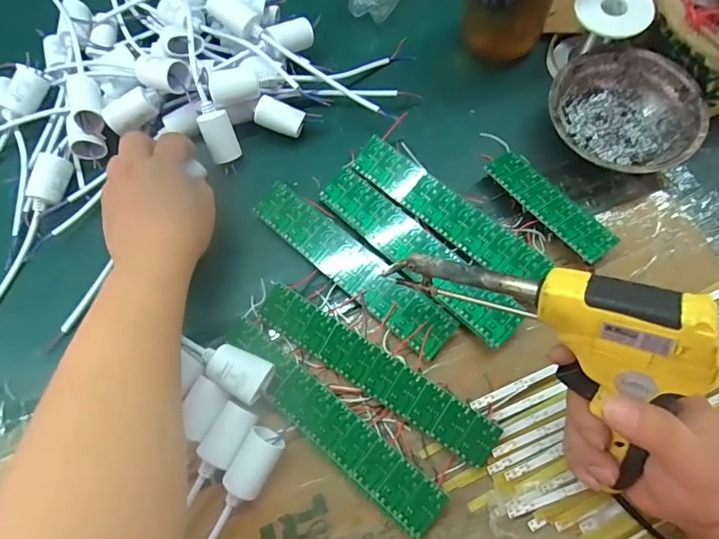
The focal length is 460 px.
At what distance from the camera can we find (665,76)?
41.4cm

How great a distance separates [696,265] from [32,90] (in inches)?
24.65

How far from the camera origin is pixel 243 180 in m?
0.436

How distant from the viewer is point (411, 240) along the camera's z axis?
0.390 metres

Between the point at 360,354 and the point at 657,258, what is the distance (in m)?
0.256

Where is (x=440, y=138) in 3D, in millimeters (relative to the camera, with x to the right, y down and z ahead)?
(78, -126, 444)

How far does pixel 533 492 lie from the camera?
0.323 meters

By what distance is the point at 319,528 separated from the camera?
0.332 metres

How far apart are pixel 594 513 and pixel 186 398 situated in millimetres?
302

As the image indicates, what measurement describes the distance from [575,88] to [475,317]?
0.244m

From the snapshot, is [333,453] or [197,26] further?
[197,26]

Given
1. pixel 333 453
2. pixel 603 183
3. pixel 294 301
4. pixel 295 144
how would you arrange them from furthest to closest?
pixel 295 144, pixel 603 183, pixel 294 301, pixel 333 453

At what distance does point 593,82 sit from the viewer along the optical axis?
44.0 centimetres

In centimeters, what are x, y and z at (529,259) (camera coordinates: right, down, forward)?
(13.6, -0.8, 36.9)

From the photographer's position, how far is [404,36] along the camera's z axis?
477 mm

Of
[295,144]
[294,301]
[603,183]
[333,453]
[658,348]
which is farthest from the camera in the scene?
[295,144]

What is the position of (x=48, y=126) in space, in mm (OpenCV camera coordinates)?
(-311, -143, 462)

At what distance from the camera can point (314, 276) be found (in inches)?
15.65

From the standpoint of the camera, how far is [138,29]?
0.491 meters

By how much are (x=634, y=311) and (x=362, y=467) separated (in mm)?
207

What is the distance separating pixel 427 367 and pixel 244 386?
14.1 cm

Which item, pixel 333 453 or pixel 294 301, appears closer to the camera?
pixel 333 453

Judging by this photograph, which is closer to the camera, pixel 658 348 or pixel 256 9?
pixel 658 348
